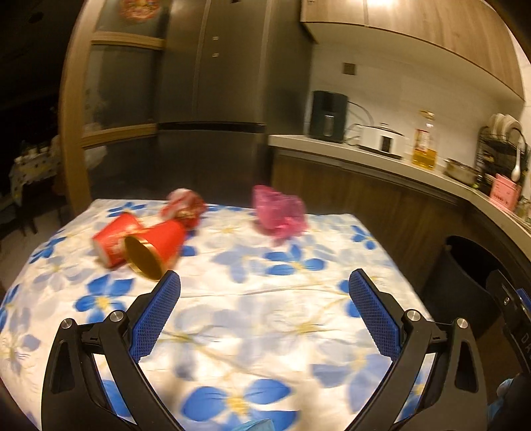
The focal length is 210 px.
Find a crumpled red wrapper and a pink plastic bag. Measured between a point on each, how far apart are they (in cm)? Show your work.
Crumpled red wrapper: pixel (184, 207), depth ≈ 35.0 cm
Pink plastic bag: pixel (279, 214), depth ≈ 37.8 cm
Gap across the image ≈ 17.1 cm
Depth gap = 37.8 - 35.0 = 2.8 cm
Distance = sqrt(gap across the image^2 + depth gap^2) = sqrt(17.1^2 + 2.8^2) = 17.3 cm
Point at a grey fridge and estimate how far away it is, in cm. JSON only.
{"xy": [212, 99], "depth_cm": 81.9}
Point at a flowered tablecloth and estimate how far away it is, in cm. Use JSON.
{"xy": [252, 298], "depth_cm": 24.6}
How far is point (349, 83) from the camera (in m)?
1.07
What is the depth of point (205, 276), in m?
0.27
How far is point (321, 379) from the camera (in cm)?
15.2
